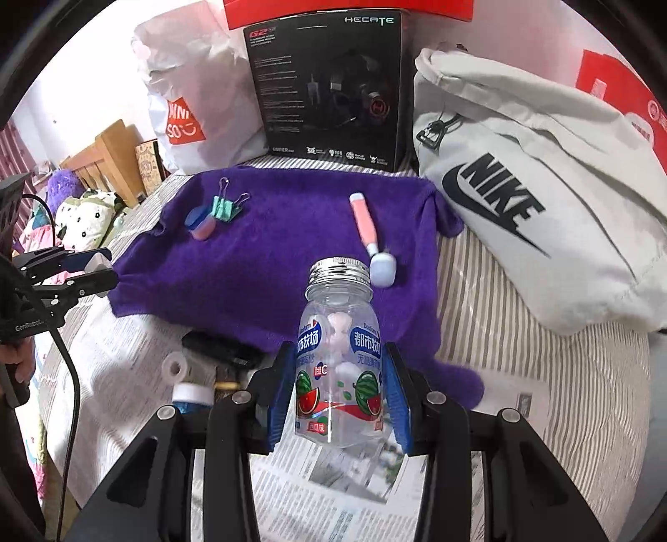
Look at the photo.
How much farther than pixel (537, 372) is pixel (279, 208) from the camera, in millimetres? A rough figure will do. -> Approximately 127 millimeters.
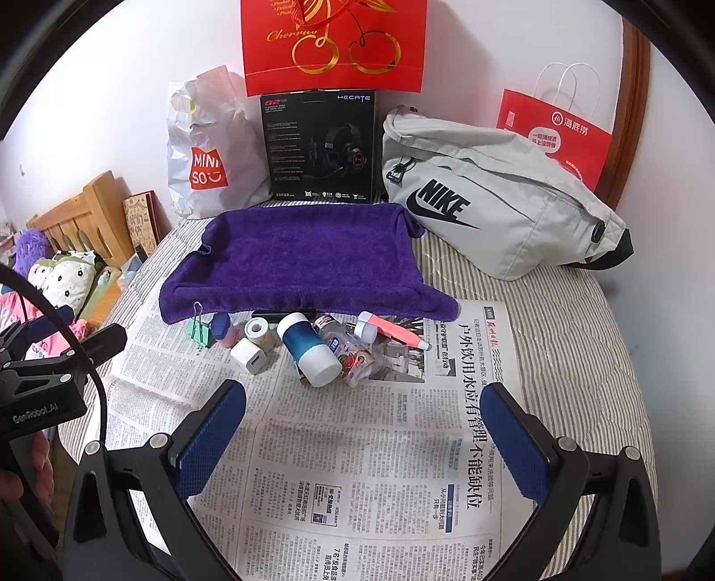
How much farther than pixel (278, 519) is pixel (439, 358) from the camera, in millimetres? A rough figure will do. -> Approximately 122 millimeters.
